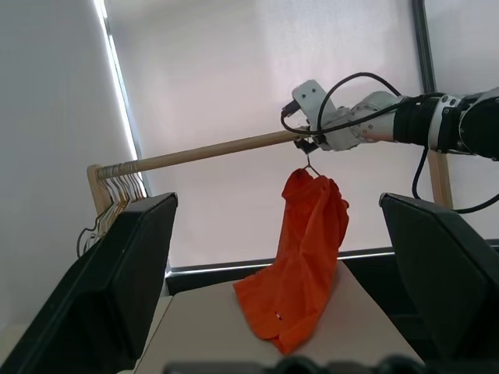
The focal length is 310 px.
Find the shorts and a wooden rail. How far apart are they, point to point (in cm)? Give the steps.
Shorts: pixel (301, 265), depth ≈ 53.4 cm
Wooden rail: pixel (210, 149), depth ≈ 70.4 cm
Offset in the image plane ≈ 28.5 cm
Depth offset = 70.4 - 53.4 = 17.0 cm
Straight-line distance = √(offset in the image plane² + depth offset²) = √(28.5² + 17.0²) = 33.2 cm
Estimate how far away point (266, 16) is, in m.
1.181
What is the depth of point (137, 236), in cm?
7.2
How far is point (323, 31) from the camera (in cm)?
116.1
